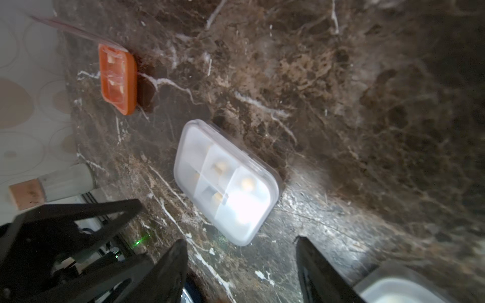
Give the pixel coordinates of an orange pillbox. -> (118, 78)
